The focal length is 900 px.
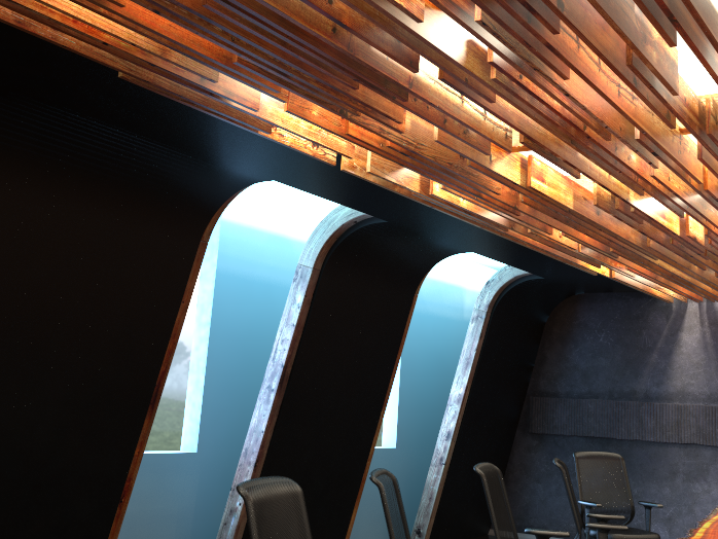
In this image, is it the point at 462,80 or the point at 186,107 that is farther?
the point at 186,107

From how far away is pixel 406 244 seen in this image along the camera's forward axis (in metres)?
8.30

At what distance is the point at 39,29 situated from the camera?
358 centimetres

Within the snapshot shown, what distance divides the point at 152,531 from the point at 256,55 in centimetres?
536

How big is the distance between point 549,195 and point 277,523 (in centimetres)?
279

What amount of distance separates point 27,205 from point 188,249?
52.8 inches

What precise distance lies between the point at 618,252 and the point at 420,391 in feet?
14.5

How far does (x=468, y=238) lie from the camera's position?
801 cm

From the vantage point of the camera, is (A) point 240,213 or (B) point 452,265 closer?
(A) point 240,213

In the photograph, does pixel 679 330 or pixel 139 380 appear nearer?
pixel 139 380

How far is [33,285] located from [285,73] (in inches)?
103

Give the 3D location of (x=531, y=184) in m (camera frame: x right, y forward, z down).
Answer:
(1.06, 5.48, -0.52)

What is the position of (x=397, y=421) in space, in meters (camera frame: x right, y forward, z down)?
(0.47, 11.00, 1.80)

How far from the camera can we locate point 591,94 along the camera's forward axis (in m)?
4.03

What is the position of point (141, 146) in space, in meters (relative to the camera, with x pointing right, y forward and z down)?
(-1.34, 5.61, -0.76)

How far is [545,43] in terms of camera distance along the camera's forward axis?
3.27 m

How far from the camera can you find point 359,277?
8258 mm

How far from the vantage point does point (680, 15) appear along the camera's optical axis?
9.93ft

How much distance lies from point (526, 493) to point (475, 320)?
259 cm

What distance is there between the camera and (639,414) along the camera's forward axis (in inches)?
429

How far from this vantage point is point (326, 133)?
16.1 ft

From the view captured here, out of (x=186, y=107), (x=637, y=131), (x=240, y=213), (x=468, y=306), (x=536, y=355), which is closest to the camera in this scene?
(x=637, y=131)

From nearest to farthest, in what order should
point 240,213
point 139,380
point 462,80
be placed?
point 462,80
point 139,380
point 240,213
